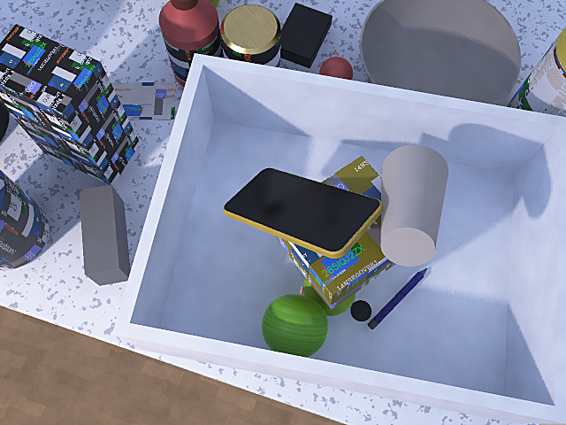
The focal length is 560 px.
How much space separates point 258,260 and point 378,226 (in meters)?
0.162

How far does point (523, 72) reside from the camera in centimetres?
73.5

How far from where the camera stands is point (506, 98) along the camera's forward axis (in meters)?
0.721

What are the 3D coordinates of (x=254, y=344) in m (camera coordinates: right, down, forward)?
(-0.031, 0.143, 0.605)

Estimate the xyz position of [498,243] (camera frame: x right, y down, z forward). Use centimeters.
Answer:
(25.1, 3.6, 64.9)

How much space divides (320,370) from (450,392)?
113 mm

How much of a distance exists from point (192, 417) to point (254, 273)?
0.958 meters

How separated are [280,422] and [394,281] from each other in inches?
37.30

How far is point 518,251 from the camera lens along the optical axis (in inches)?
24.44

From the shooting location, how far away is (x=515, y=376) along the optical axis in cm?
56.9

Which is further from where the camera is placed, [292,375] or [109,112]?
[109,112]

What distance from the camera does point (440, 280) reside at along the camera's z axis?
2.077ft

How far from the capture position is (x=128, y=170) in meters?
0.677

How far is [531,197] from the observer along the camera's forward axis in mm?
612

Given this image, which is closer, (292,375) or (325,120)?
(292,375)

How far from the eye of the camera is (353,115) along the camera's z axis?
0.627 meters

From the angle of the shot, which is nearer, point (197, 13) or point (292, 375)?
point (292, 375)
